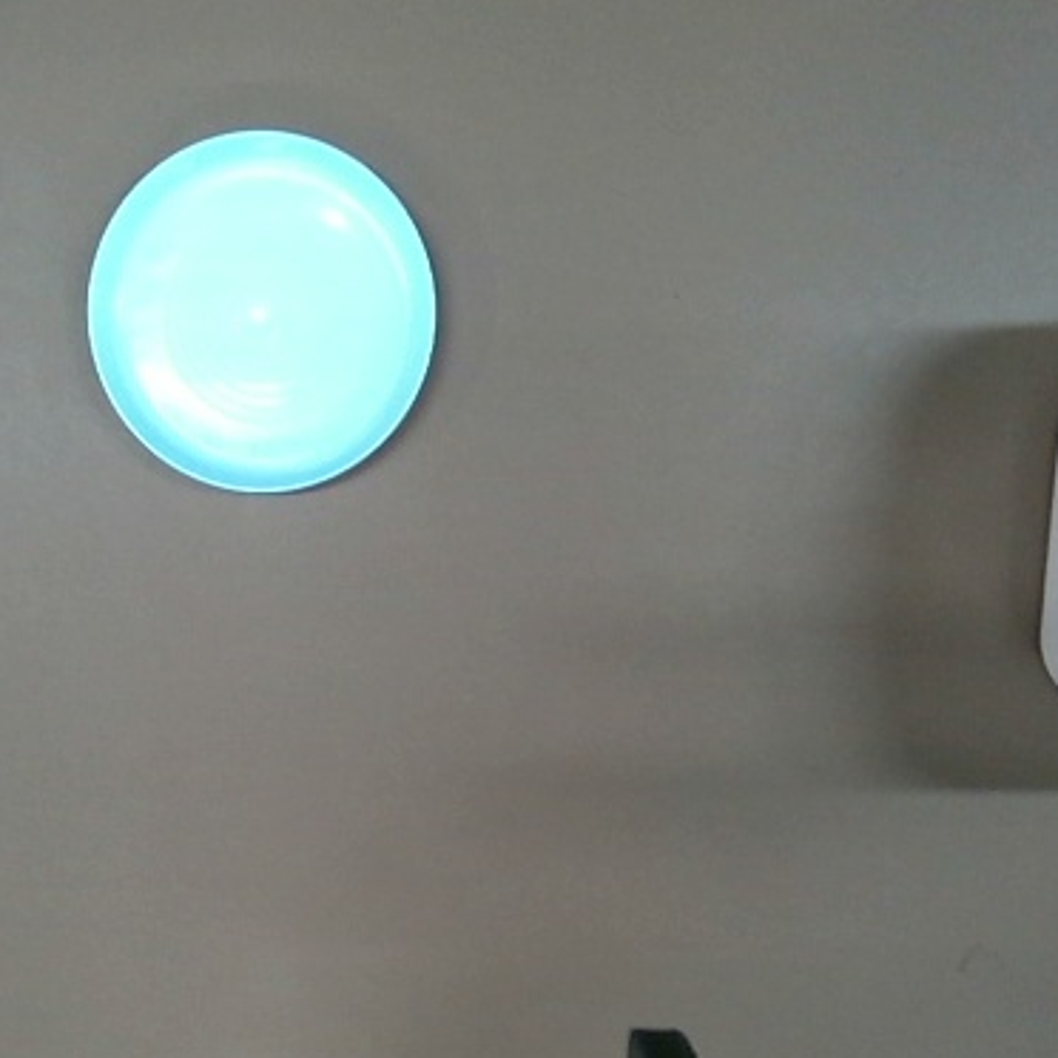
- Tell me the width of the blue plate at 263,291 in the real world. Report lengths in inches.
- It measures about 7.2 inches.
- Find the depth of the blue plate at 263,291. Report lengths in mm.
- It's 593 millimeters away.
